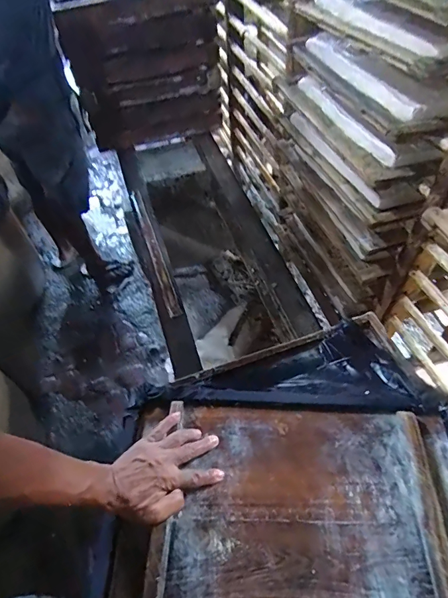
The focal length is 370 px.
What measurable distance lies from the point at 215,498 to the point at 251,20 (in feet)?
9.045

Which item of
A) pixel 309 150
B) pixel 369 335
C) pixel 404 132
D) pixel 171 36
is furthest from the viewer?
pixel 171 36

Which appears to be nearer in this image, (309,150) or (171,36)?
(309,150)

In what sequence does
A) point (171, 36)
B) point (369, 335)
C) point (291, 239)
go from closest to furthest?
point (369, 335) < point (171, 36) < point (291, 239)

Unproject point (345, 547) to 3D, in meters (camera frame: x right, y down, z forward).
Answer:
(0.167, 0.341, 0.511)

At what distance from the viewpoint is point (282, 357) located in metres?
0.790

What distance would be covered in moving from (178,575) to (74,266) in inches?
69.94

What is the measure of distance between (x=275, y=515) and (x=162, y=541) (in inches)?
6.35

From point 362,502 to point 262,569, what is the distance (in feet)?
0.557

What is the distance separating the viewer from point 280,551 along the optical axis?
0.511 meters

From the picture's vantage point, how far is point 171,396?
25.23 inches

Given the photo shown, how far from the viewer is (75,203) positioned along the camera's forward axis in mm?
1621

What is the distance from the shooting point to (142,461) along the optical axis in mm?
535

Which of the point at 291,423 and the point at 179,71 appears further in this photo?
the point at 179,71

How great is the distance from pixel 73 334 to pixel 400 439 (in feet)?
5.182

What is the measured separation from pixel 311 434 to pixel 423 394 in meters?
0.205

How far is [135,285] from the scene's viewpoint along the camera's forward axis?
6.090 ft

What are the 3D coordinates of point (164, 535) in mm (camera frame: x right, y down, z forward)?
(-81, 322, 506)

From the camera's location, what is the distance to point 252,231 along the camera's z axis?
180.5 cm

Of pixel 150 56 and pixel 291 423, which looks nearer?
pixel 291 423

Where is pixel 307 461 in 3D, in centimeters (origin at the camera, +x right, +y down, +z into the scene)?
(12.9, 25.3, 57.7)

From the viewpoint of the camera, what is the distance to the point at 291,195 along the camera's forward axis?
57.62 inches

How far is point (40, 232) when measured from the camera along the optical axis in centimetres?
206.6
